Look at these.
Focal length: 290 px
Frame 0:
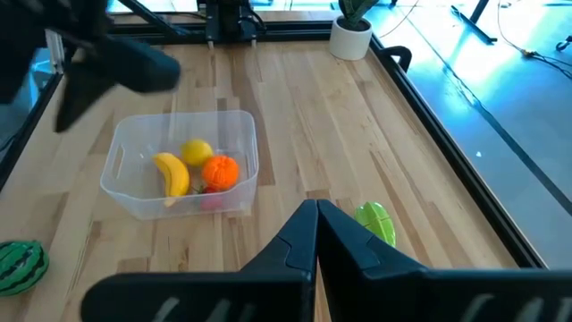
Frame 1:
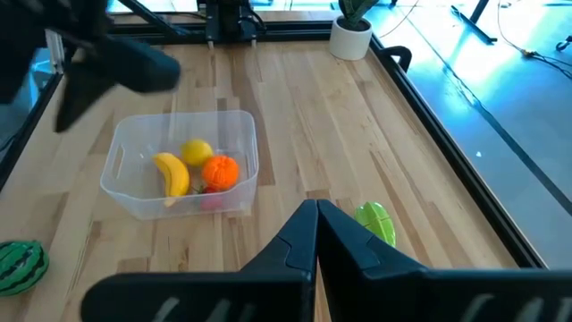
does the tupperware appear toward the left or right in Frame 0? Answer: left
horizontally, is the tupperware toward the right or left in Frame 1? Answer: left
